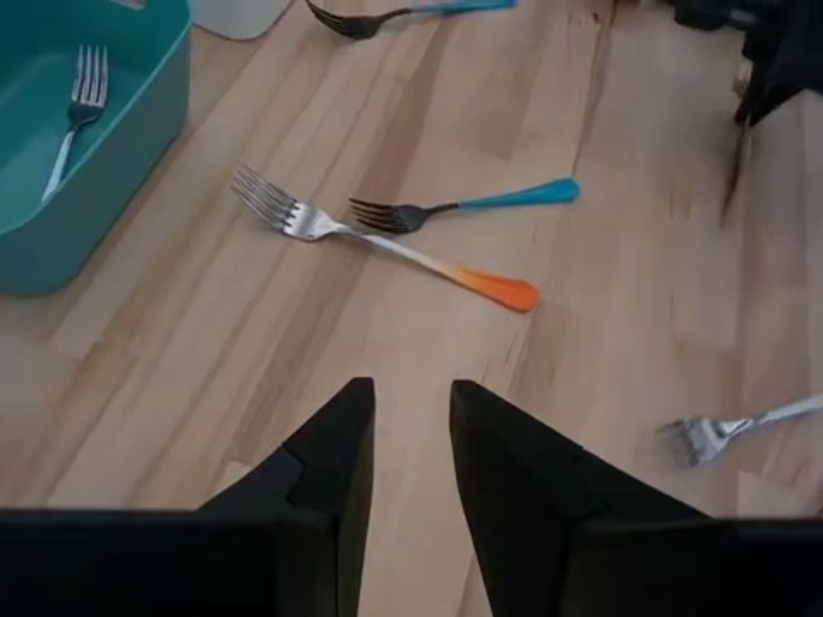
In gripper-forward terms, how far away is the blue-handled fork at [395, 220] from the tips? 10.5 in along the approach axis.
